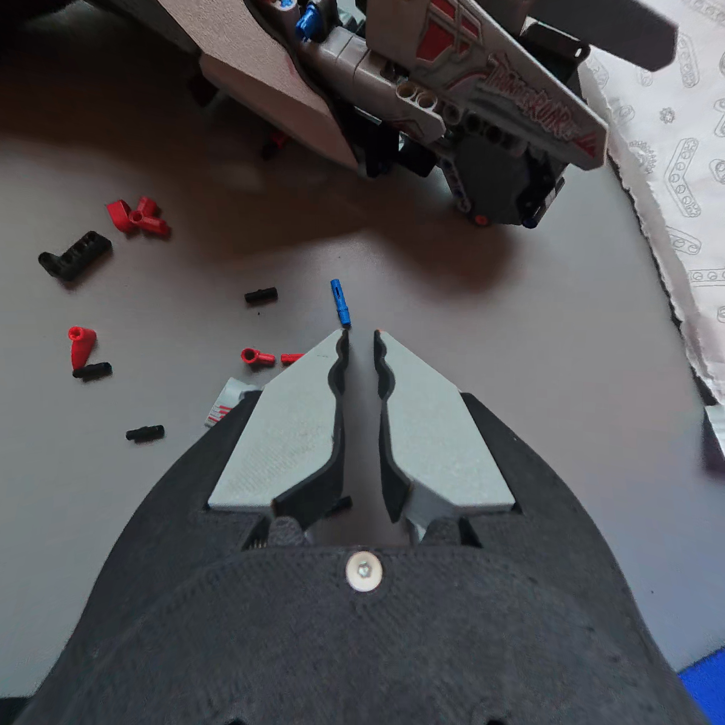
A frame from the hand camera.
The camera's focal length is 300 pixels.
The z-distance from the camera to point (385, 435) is 0.082 m.
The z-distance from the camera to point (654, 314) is 0.155 m.
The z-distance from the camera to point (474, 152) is 0.121 m.
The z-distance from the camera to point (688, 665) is 0.141 m.
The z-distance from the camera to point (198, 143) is 0.167 m.
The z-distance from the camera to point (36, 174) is 0.167 m.
